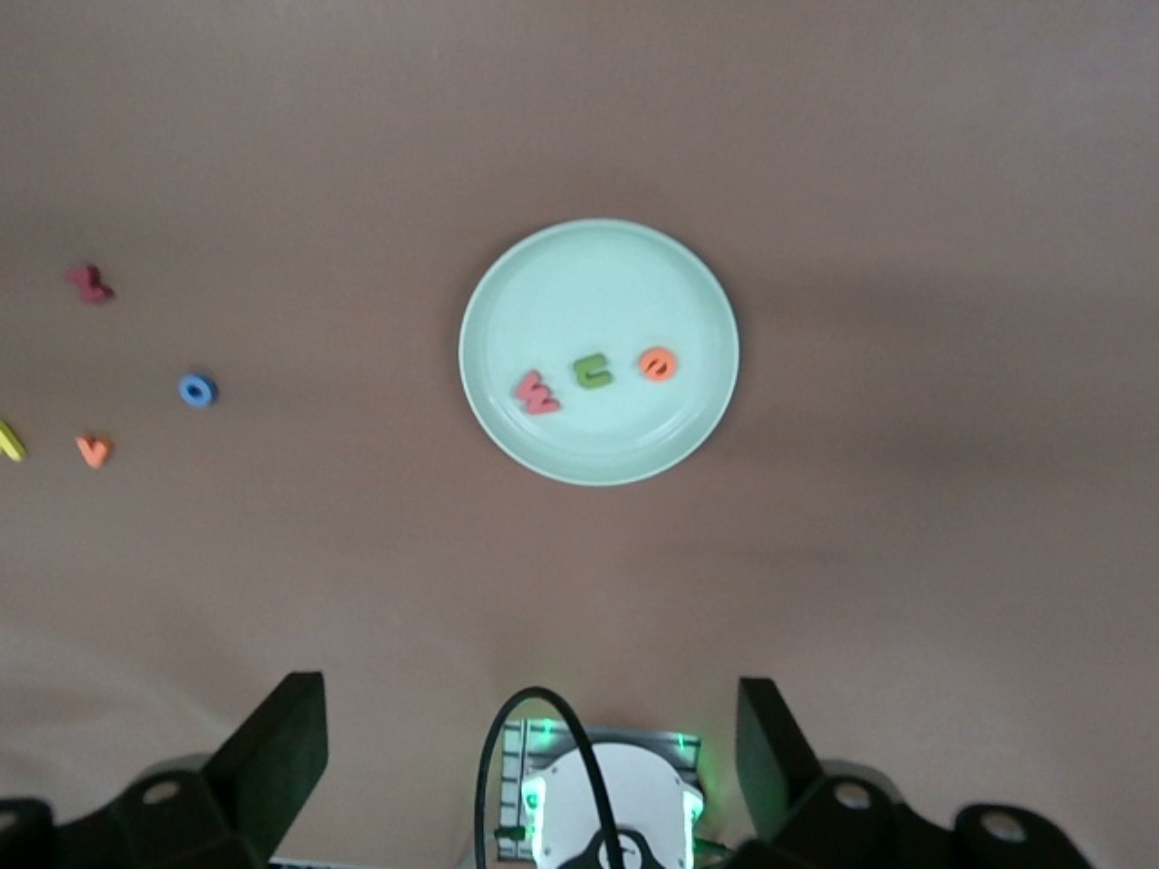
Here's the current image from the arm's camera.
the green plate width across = 8 inches.
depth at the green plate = 20 inches.
